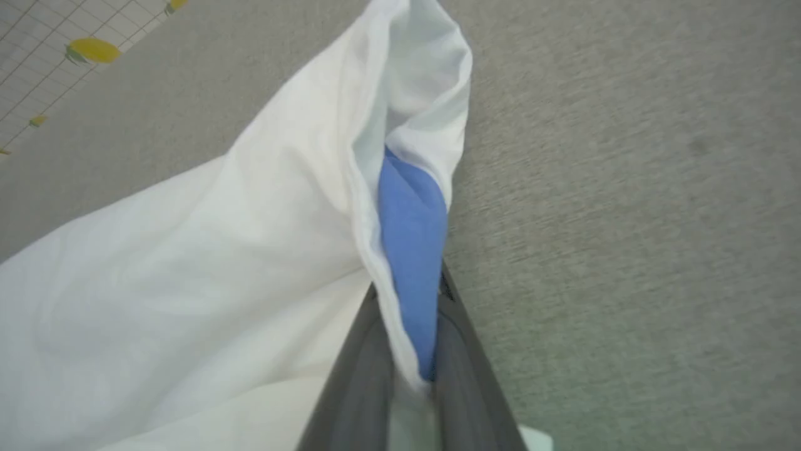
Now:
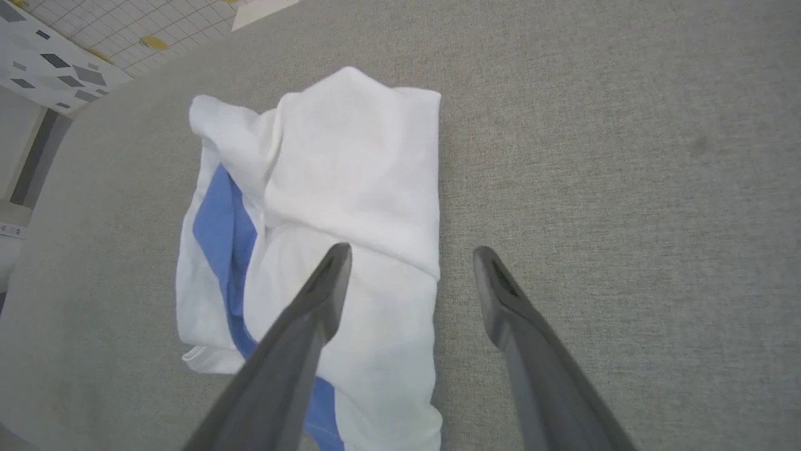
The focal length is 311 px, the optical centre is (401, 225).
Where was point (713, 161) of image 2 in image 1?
[551, 117]
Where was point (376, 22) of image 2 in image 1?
[183, 46]
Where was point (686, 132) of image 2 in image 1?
[512, 88]
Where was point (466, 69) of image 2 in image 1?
[268, 75]
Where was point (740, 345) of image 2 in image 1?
[640, 376]
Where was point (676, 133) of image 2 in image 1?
[501, 93]
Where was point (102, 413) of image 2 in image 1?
out of view
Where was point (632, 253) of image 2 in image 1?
[472, 269]
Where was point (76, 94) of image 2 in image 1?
out of view
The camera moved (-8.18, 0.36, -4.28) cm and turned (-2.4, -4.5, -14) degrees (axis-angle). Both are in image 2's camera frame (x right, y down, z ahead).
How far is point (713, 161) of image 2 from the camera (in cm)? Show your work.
In image 1: (551, 117)
Lens distortion: too large to triangulate
Estimated depth ~ 14.6 cm
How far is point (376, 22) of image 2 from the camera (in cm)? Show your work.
In image 1: (183, 46)
Lens distortion: too large to triangulate
Estimated depth ~ 26.3 cm
